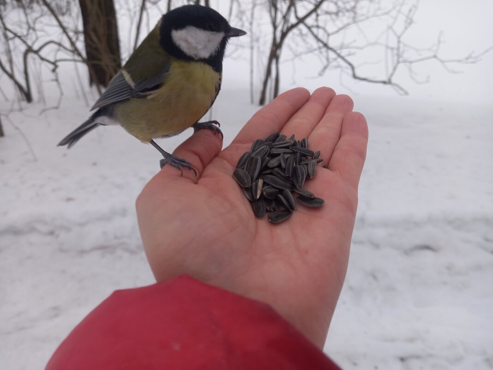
I'm about to grab the pile of sunflower seed at <278, 175>. How wide is it in cm? Answer in JSON.
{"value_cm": 5.2}
More than 10 cm wide: is that true of the great tit bird at <166, 80>? Answer in JSON.
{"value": false}
Find the depth of the pile of sunflower seed at <278, 175>. I need it in cm. Answer in JSON.
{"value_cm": 24.9}
Estimate the distance that separates the pile of sunflower seed at <278, 175> and the great tit bird at <166, 80>. I need it in cm. Answer in JSON.
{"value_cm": 8.5}
